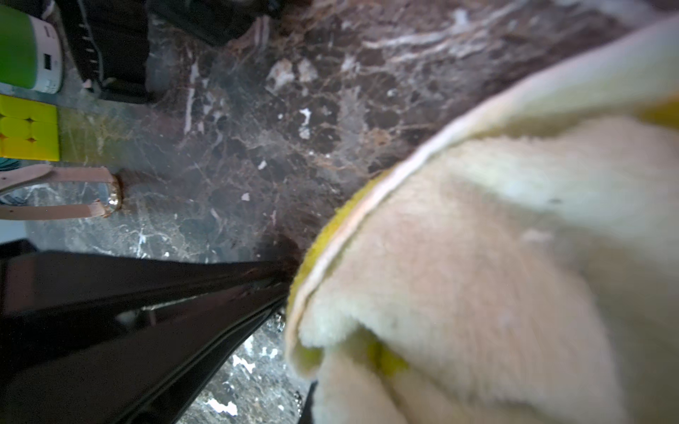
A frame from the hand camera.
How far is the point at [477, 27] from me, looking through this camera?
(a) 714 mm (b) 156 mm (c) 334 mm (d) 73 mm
d
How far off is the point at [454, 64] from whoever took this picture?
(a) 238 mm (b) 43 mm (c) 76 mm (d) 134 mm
c
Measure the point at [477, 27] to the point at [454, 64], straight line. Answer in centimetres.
1.0 cm
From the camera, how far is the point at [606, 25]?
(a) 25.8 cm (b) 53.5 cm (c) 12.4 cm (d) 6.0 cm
d
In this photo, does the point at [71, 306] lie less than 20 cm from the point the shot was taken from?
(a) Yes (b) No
a
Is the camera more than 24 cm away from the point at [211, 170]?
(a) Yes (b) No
b
